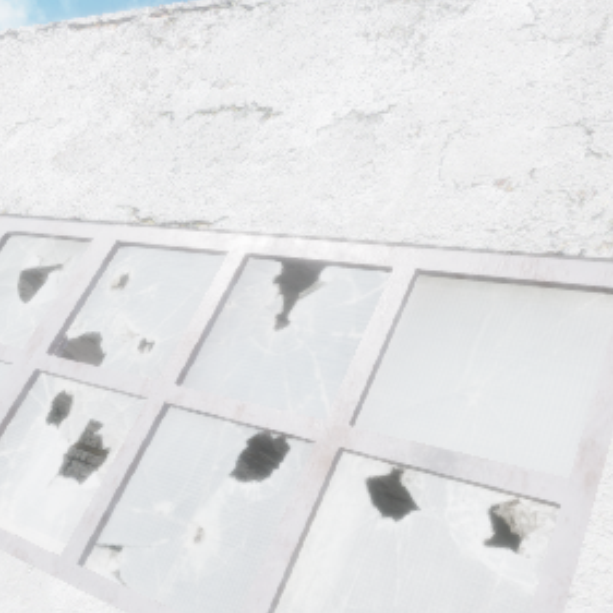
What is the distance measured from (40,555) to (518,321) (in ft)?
18.5

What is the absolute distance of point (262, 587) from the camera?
333cm

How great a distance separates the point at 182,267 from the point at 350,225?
6279 mm

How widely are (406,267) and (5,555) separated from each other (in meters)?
2.95

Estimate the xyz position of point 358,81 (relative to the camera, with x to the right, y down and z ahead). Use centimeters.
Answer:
(40, -165, 537)

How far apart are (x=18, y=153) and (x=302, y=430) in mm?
4794

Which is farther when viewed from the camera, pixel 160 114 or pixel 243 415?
pixel 160 114

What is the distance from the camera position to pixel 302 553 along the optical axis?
135 inches

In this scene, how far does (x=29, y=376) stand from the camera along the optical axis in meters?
5.07

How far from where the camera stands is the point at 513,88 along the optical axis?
4.61 metres

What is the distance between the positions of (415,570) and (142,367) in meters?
11.2

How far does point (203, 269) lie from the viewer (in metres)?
10.2

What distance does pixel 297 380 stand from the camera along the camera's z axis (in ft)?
41.0

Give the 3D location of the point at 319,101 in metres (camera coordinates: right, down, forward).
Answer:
(0.11, -1.52, 5.44)

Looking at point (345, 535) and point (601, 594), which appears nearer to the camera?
point (601, 594)

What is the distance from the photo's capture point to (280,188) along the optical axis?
503 centimetres

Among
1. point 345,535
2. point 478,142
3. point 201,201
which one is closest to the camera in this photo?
point 478,142

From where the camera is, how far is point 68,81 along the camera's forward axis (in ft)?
24.7

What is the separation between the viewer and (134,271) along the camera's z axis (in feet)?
37.2

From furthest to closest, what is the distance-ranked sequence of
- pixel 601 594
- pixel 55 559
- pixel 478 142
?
1. pixel 478 142
2. pixel 55 559
3. pixel 601 594

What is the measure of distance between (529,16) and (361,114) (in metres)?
1.31

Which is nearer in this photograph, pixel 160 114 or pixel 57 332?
pixel 57 332

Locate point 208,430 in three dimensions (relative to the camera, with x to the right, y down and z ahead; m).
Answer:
(-2.64, 3.43, 18.82)
